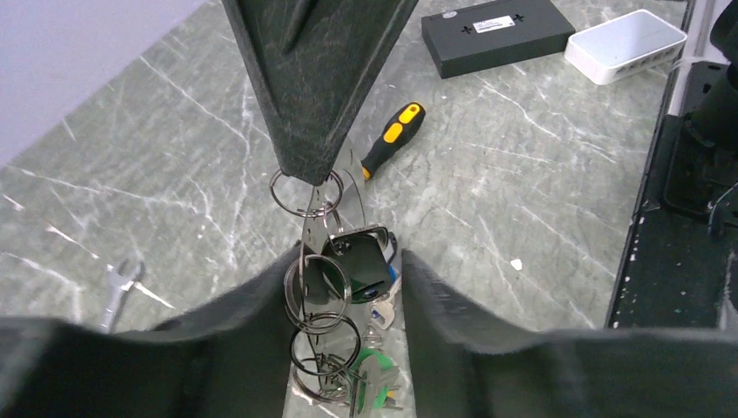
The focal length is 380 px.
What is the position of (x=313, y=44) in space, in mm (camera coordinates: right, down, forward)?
(-14, -43, 96)

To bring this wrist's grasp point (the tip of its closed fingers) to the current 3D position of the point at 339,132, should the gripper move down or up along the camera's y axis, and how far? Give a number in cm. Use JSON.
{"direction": "up", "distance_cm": 3.9}

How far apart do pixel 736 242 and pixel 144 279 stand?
0.517m

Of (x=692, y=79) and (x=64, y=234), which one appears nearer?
(x=692, y=79)

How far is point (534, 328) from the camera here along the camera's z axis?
286 mm

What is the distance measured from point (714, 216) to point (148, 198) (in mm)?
545

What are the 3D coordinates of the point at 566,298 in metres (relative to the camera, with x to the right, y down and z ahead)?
(0.157, 0.068, 0.295)

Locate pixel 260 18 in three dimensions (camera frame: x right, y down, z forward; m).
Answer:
(-0.027, -0.048, 0.093)

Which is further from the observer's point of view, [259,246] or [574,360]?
[259,246]

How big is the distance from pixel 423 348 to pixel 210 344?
5.7 cm

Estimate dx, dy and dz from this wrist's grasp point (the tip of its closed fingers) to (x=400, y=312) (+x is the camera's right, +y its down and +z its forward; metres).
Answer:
(0.033, 0.065, 0.159)

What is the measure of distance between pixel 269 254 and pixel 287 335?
245 mm

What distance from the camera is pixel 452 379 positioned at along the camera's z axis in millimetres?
68

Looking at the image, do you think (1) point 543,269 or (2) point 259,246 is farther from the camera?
(2) point 259,246

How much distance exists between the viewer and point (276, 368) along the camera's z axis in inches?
4.25

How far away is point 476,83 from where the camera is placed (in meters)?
0.442

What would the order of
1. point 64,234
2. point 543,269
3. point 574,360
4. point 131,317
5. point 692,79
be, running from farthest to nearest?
1. point 64,234
2. point 692,79
3. point 131,317
4. point 543,269
5. point 574,360

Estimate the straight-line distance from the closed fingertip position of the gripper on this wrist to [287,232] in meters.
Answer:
0.232

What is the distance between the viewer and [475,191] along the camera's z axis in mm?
361

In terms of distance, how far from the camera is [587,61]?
411 mm

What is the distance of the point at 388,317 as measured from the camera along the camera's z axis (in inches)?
11.99

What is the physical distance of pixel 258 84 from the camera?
0.099 meters

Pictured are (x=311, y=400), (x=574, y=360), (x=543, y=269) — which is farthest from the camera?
(x=543, y=269)

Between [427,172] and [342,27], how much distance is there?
0.294 meters

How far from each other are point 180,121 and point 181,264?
21.7 cm

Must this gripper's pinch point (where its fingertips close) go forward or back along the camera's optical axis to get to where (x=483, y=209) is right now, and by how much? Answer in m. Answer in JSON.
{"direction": "forward", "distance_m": 0.200}

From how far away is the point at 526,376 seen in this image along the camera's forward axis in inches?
1.76
